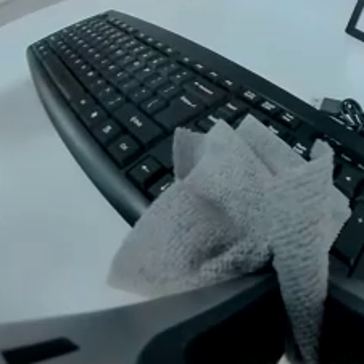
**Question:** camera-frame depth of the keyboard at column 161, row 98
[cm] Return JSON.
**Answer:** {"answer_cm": 20.2}

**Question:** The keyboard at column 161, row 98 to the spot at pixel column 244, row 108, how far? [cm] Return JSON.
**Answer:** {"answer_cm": 6.7}

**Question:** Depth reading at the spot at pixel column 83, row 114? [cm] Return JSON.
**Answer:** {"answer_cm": 21.0}

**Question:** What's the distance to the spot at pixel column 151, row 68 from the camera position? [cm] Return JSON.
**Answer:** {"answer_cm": 23.1}

